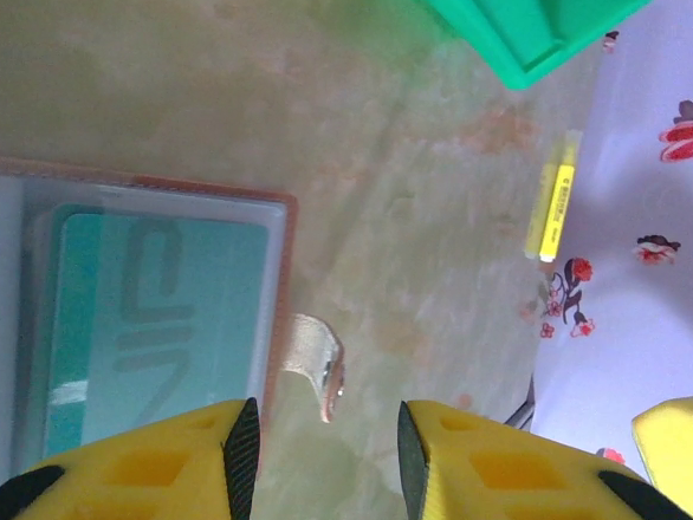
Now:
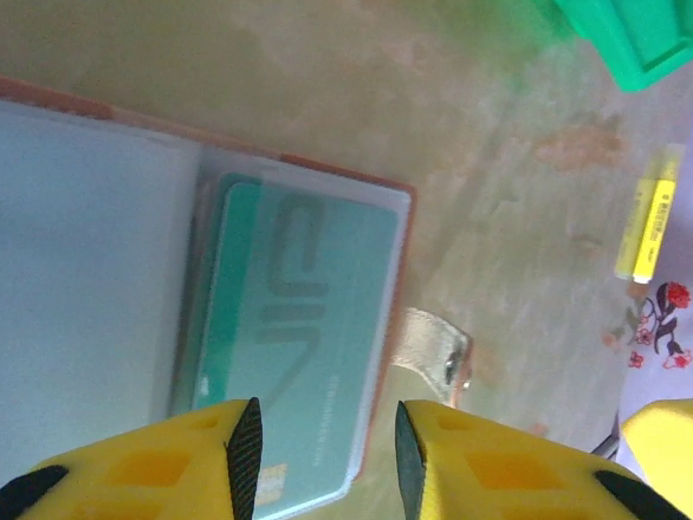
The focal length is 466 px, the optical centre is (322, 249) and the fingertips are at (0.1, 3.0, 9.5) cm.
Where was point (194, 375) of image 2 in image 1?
[43, 411]
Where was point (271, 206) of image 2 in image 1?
[118, 234]
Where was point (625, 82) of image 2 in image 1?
[508, 81]
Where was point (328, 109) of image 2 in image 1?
[188, 125]
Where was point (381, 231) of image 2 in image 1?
[252, 246]
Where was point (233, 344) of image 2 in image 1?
[87, 376]
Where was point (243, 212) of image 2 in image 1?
[84, 243]
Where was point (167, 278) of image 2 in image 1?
out of view
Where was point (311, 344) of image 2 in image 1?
[180, 366]
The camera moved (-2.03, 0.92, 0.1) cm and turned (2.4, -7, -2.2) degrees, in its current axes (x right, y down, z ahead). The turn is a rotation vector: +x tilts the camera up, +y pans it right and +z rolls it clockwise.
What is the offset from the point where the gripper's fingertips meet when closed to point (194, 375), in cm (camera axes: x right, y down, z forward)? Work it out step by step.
Match in image 1: (43, 411)
Lens distortion: small
Corrected for the turn = (43, 411) rotated by (-2.4, 7, 2.2) degrees = (106, 413)
Disparity in x = 106 - 194 = -88 px
Pixels from centre = 106 - 322 = -216 px
Depth = (focal length · move right - pixels from centre · move ahead) / disparity = (466 · (-2.03) - (-216) · 0.1) / (-88) = (-945.98 - (-21.6)) / (-88) = -924.38 / (-88) = 10.5 cm
Right of the camera = (x - centre x) · depth / focal length = (194 - 322) · 10.5 / 466 = -2.9 cm
Down from the camera = (y - centre y) · depth / focal length = (375 - 249) · 10.5 / 466 = 2.8 cm
From the fingertips = (right, down, depth) - fingertips = (-2.9, 2.8, 10.5) - (0.1, 3.0, 9.5) = (-3.0, -0.2, 1.0) cm
Between the fingers? maybe
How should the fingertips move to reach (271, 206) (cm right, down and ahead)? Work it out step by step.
Match in image 1: (118, 234)
Lens distortion: small
Corrected for the turn = (118, 234) rotated by (-2.4, 7, 2.2) degrees = (183, 247)
Disparity in x = 183 - 271 = -88 px
Pixels from centre = 183 - 322 = -139 px
Depth = (focal length · move right - pixels from centre · move ahead) / disparity = (466 · (-2.03) - (-139) · 0.1) / (-88) = (-945.98 - (-13.9)) / (-88) = -932.08 / (-88) = 10.6 cm
Right of the camera = (x - centre x) · depth / focal length = (271 - 322) · 10.6 / 466 = -1.2 cm
Down from the camera = (y - centre y) · depth / focal length = (206 - 249) · 10.6 / 466 = -1.0 cm
From the fingertips = (right, down, depth) - fingertips = (-1.2, -1.0, 10.6) - (0.1, 3.0, 9.5) = (-1.3, -4.0, 1.1) cm
Between the fingers? no
